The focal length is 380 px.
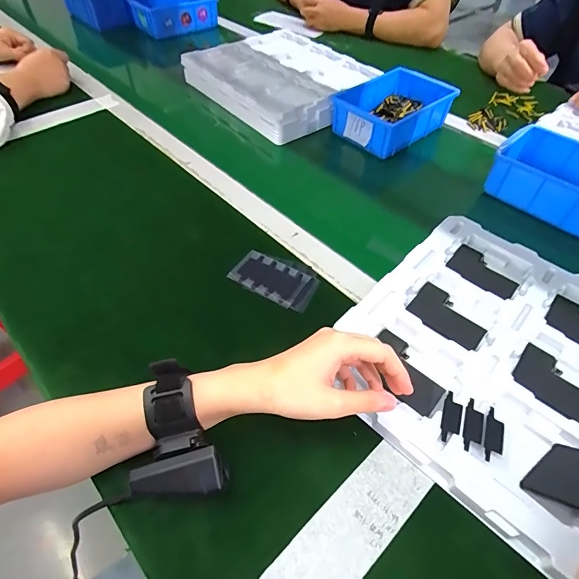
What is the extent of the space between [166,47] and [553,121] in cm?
98.2

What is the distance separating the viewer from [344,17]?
96.0 centimetres

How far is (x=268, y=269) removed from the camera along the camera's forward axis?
447mm

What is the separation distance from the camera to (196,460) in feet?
0.888

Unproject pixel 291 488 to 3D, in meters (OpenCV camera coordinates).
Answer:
(0.002, 0.157, 0.297)

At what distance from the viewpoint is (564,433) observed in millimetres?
325

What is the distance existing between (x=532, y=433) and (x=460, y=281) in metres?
0.173

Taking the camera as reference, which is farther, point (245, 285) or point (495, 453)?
point (245, 285)

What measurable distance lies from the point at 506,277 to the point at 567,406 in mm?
162

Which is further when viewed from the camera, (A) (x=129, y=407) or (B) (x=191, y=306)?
(B) (x=191, y=306)

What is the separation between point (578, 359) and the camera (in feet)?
1.228

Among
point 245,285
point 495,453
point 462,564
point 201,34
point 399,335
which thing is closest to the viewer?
point 462,564

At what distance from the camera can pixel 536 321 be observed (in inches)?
15.72

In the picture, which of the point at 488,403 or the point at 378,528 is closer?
the point at 378,528

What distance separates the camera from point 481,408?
0.332 m

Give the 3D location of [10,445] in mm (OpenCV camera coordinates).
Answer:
(-201, 113, 271)

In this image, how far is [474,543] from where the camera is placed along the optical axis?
0.282 m

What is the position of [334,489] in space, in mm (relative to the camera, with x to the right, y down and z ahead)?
(36, 160, 301)

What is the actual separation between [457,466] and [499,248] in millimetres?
292

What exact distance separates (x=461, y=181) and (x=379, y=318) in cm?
32.3

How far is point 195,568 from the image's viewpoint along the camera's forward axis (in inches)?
10.41

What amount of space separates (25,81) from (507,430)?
1.000 m

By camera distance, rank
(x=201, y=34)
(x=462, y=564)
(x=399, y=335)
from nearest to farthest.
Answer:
(x=462, y=564)
(x=399, y=335)
(x=201, y=34)
